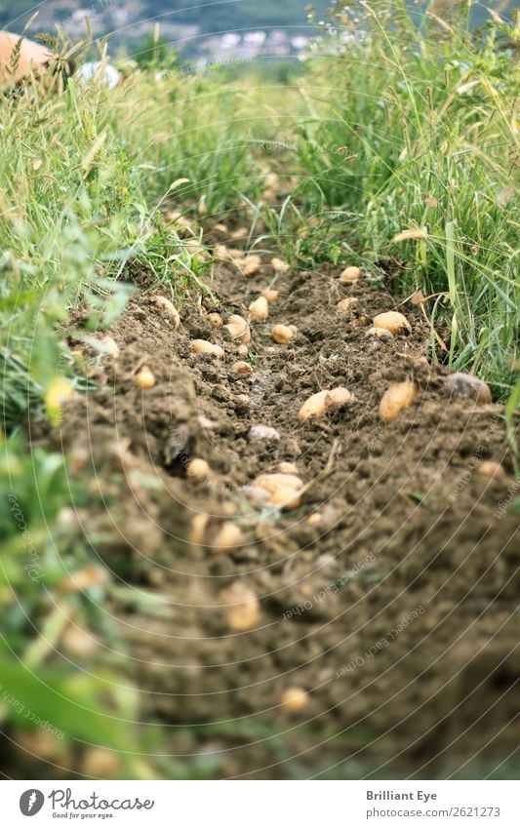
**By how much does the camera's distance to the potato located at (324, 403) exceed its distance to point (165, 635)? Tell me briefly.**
The extra depth of the potato located at (324, 403) over point (165, 635) is 0.53m.

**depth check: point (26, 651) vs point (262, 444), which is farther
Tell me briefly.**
Of point (26, 651) and point (262, 444), the more distant from the viewpoint is point (262, 444).

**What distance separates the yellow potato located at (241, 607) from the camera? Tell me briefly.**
Seen from the camera, the yellow potato located at (241, 607) lies at a depth of 1.24m.

